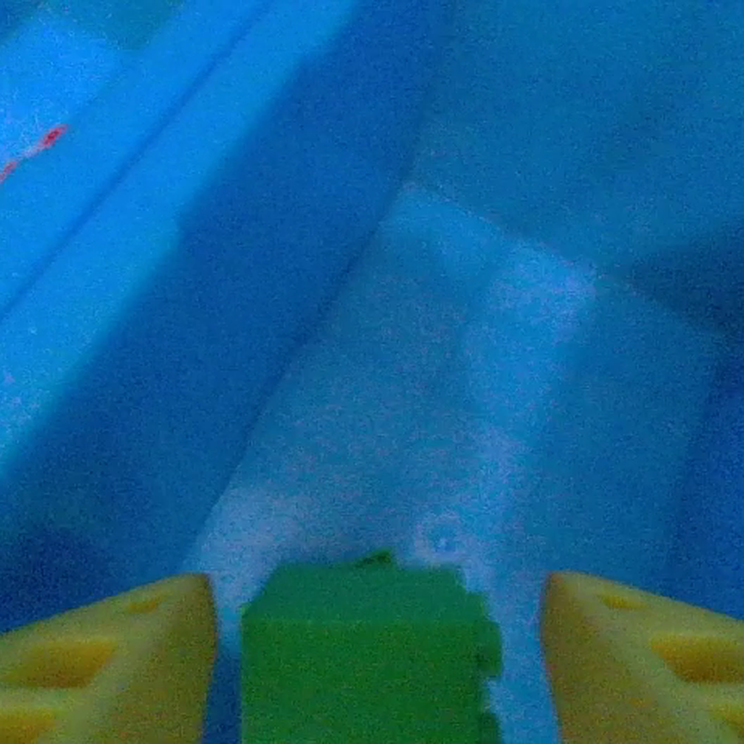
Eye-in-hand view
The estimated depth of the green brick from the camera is 3.6in.
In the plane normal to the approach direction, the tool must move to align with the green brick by 0.1in to the left and 0.3in down.
